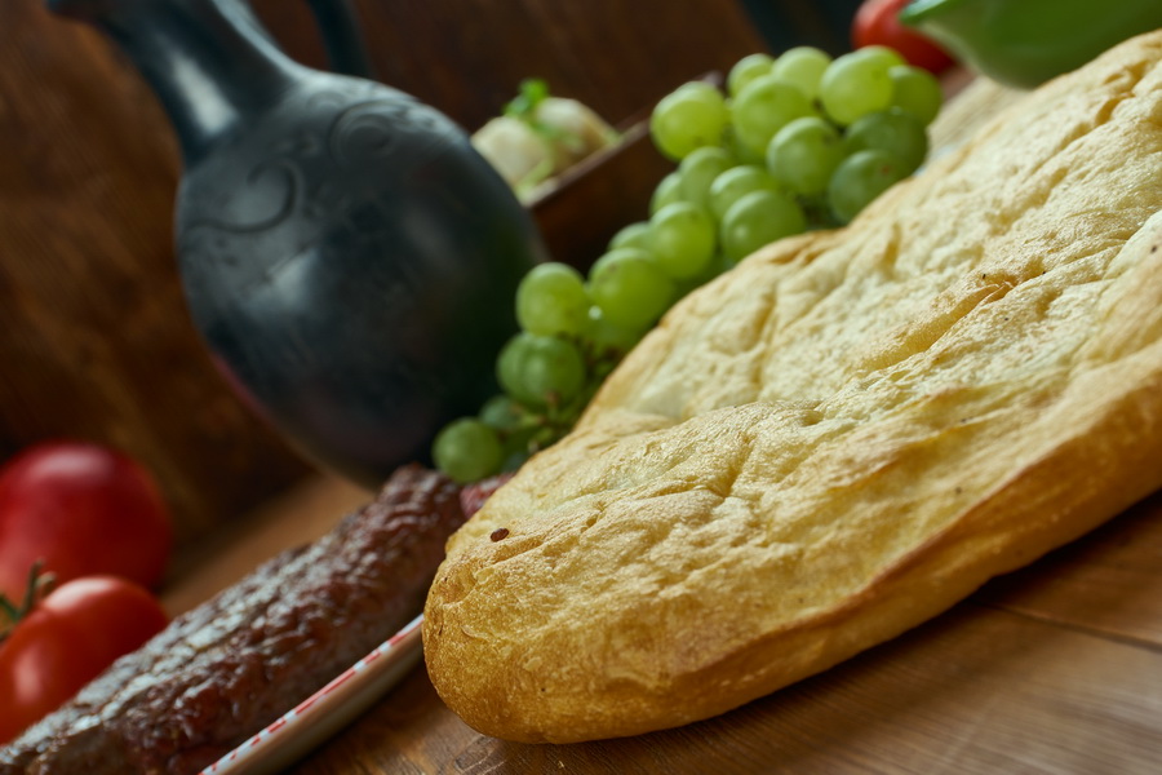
Give the depth of the green grape at (540, 370) relative to the camera. Answer in a sentence. -> I'd say 0.428 meters.
How wide is the green grape at (540, 370) where the fingers would close on it? Tell me briefly. -> Close to 0.019 meters.
